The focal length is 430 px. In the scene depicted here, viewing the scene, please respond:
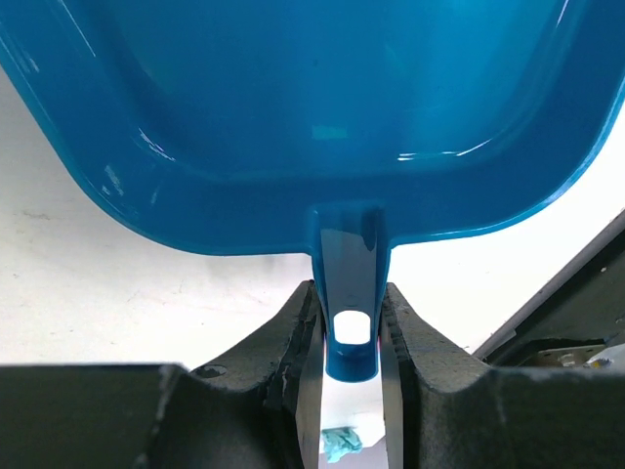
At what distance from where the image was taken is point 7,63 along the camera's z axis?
7.9 centimetres

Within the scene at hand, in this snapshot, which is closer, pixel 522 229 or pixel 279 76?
pixel 279 76

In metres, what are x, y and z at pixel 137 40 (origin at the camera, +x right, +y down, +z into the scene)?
(-0.038, -0.043, 0.098)

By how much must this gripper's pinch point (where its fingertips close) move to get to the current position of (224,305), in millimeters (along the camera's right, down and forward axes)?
(-57, 13, 59)

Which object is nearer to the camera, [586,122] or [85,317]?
[586,122]

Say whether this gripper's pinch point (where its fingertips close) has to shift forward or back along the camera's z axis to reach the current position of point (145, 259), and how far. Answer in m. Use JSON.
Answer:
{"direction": "forward", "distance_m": 0.022}

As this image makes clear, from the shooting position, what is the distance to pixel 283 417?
6.1 centimetres

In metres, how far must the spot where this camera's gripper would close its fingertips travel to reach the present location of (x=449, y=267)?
0.07

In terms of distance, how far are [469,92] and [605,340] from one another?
31.0cm

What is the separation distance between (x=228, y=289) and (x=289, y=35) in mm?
123

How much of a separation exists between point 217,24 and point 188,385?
8.4 centimetres

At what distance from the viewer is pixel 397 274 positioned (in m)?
0.20

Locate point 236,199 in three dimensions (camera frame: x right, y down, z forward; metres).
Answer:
(-0.020, -0.009, 0.120)

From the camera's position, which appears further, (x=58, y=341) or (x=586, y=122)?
(x=58, y=341)

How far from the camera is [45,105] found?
0.277 feet

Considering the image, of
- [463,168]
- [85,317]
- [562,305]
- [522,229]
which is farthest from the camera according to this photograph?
[562,305]

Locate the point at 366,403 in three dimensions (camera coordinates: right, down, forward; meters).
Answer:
(0.051, 0.155, 0.385)

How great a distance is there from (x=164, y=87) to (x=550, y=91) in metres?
0.10

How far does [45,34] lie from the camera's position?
0.09 metres

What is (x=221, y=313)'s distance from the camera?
21.3 cm

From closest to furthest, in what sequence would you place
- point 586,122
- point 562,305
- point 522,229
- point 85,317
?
point 586,122 → point 522,229 → point 85,317 → point 562,305

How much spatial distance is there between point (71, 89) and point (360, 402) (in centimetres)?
35.7

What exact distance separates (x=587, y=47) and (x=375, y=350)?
0.326 feet

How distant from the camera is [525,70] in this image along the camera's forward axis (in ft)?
0.34

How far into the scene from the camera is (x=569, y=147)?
0.10 meters

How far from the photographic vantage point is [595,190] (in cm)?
15.8

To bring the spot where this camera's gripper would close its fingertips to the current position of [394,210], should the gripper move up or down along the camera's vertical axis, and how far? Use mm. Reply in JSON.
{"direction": "up", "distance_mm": 27}
